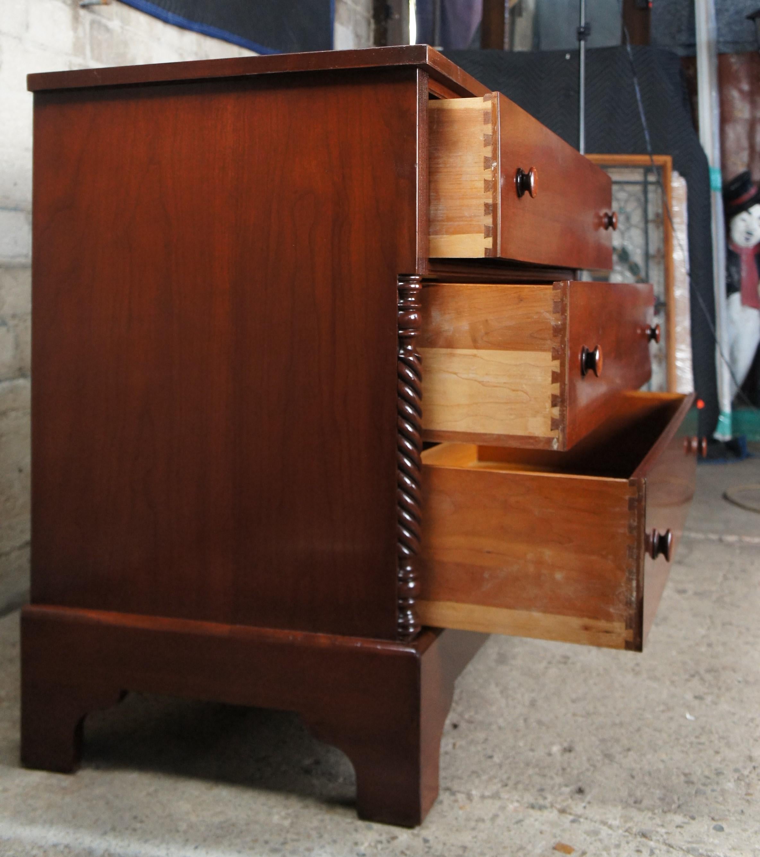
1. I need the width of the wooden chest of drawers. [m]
Roughly 0.89 metres.
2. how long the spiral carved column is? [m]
Roughly 0.41 metres.
